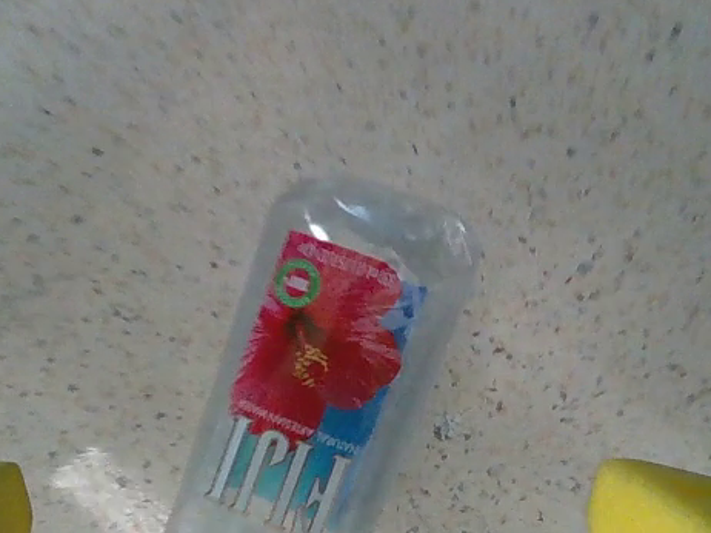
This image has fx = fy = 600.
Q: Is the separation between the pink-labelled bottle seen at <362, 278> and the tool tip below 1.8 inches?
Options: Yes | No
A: No
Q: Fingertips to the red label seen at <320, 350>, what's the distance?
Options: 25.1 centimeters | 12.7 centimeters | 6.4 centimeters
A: 6.4 centimeters
